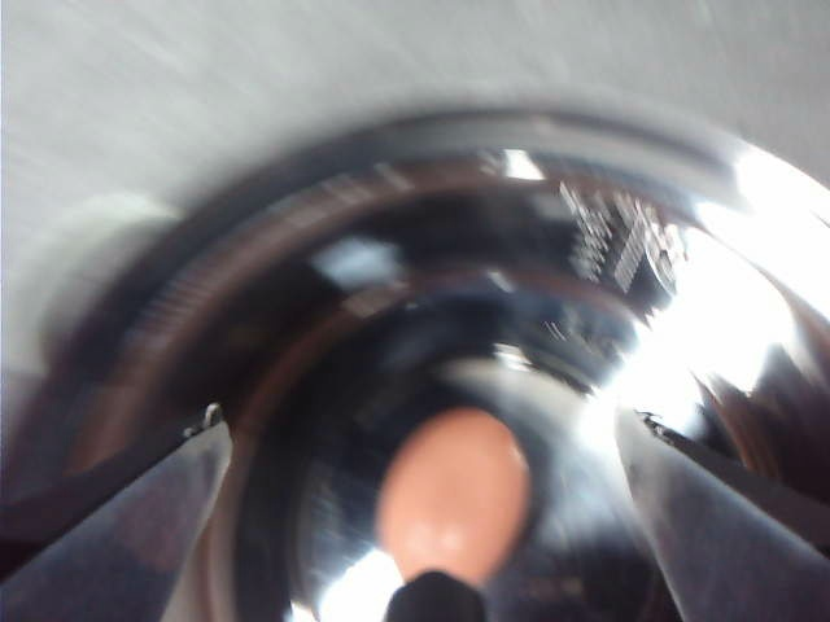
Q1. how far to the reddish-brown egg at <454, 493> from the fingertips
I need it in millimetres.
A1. My estimate: 48 millimetres.

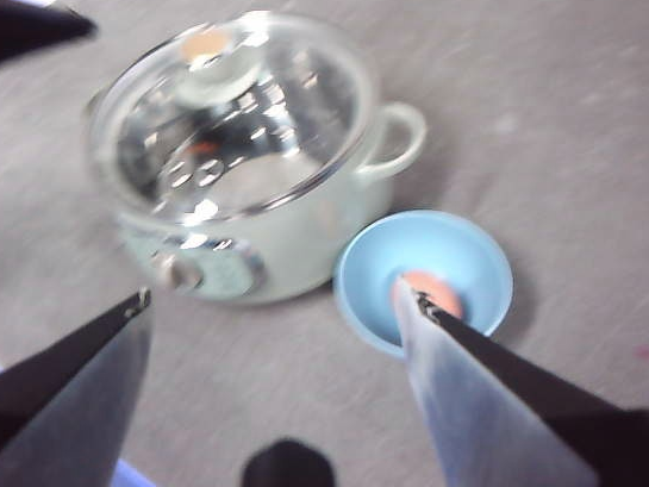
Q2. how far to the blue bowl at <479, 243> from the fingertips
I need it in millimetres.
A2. My estimate: 305 millimetres.

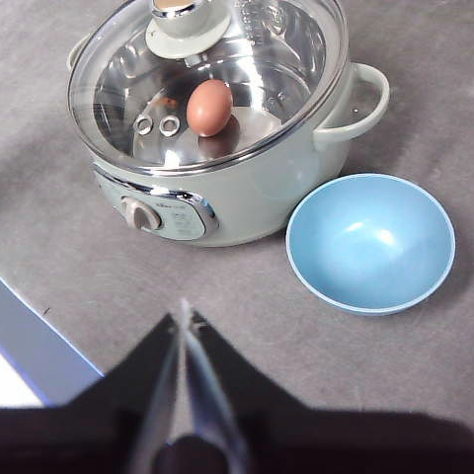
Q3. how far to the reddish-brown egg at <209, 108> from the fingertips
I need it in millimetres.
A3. My estimate: 317 millimetres.

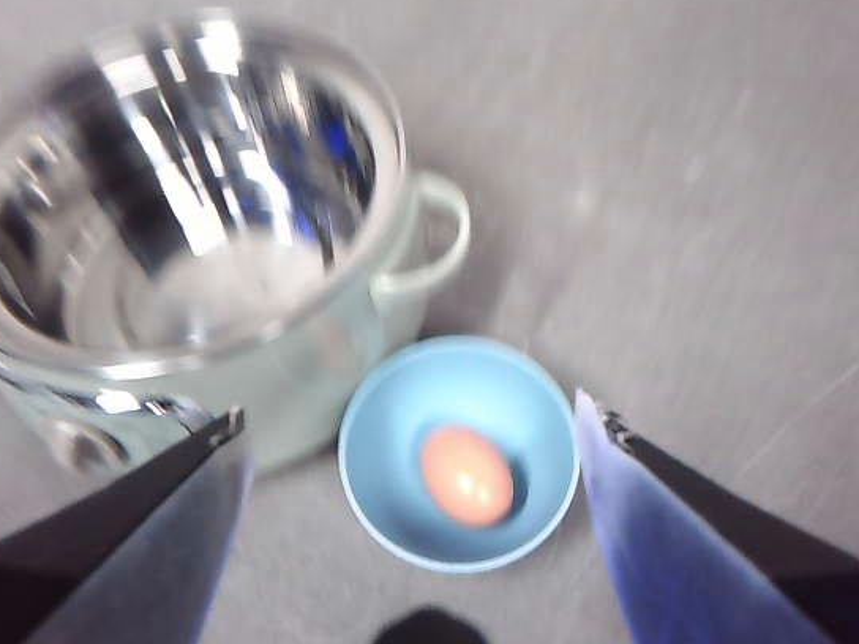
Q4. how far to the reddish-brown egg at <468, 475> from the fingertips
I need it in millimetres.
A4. My estimate: 241 millimetres.

